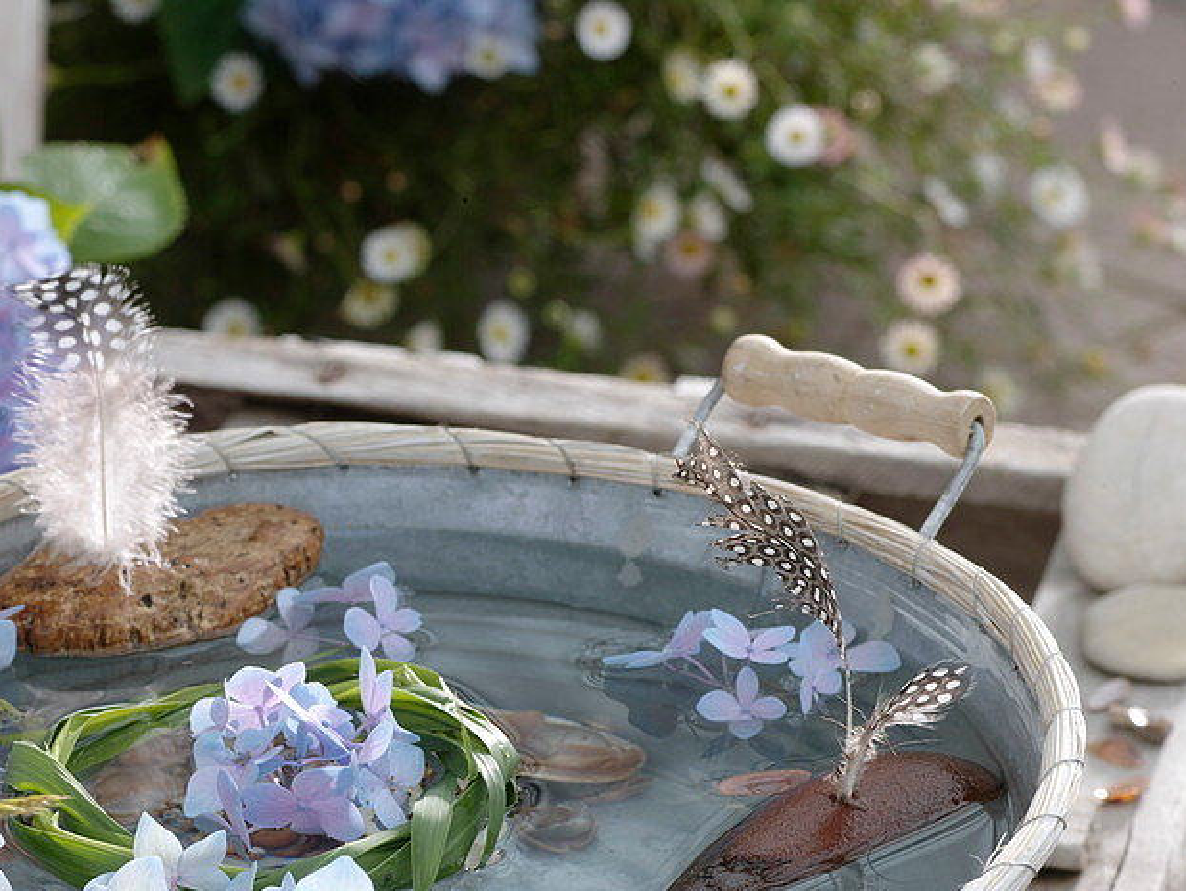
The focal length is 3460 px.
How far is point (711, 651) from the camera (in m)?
1.03
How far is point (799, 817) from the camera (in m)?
0.96
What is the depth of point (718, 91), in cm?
183.0
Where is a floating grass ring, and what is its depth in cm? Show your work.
Pixel: (382, 855)
Endpoints: (8, 784), (509, 780)
Span in the image = √((509 - 8)² + (784 - 780)²) = 501 px
True span ≈ 13.8 cm
Depth = focal length × true span / span in the image = 3460 × 13.8 / 501 = 95.3 cm
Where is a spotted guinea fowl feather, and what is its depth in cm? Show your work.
Pixel: (98, 419)
Endpoints: (79, 267), (118, 567)
Span in the image = √((118 - 79)² + (567 - 267)²) = 303 px
True span ≈ 9.0 cm
Depth = focal length × true span / span in the image = 3460 × 9.0 / 303 = 102.8 cm
